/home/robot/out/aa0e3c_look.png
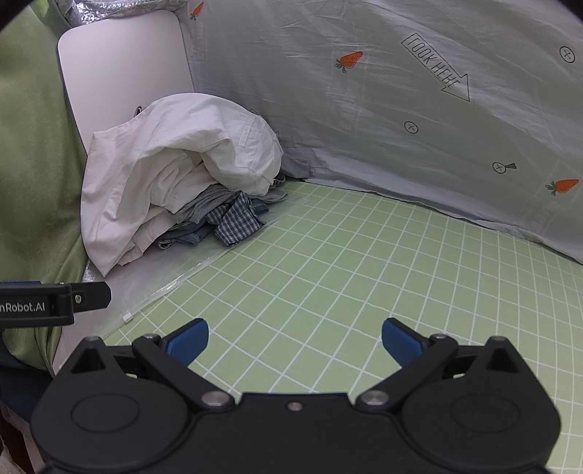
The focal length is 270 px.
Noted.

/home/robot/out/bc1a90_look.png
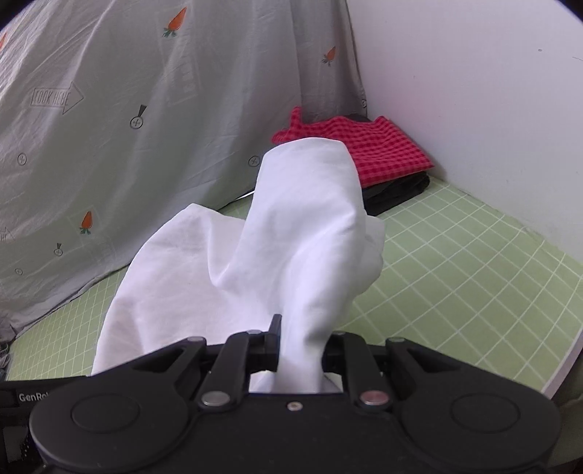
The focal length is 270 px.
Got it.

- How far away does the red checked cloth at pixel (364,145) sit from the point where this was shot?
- Its depth is about 0.486 metres.
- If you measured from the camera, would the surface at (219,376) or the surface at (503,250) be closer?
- The surface at (219,376) is nearer the lens.
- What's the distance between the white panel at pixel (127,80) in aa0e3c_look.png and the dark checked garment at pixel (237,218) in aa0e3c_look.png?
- Somewhere around 0.508 metres.
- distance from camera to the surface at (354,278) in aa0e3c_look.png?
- Somewhere near 0.393 metres.
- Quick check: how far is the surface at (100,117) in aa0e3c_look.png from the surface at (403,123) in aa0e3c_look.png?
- Somewhere around 0.704 metres.
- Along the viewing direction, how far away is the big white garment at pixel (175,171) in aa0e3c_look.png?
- 0.445 metres from the camera.
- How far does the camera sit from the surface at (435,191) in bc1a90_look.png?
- Close to 0.466 metres.
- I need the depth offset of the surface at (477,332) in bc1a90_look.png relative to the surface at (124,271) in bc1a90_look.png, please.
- I'd say -0.318 metres.
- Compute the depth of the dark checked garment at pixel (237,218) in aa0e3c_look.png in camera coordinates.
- Its depth is about 0.486 metres.
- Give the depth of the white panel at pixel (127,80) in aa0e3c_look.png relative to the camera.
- It's roughly 0.496 metres from the lens.
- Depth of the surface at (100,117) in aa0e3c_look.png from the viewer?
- Close to 0.483 metres.
